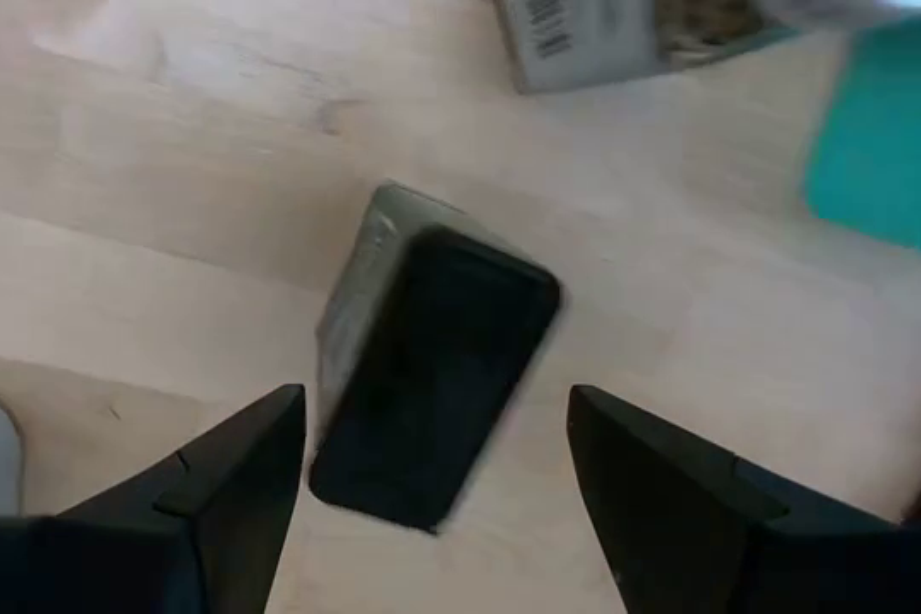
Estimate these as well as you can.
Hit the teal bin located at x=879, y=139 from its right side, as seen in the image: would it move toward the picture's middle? yes
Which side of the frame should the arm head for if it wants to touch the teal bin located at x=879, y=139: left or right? right
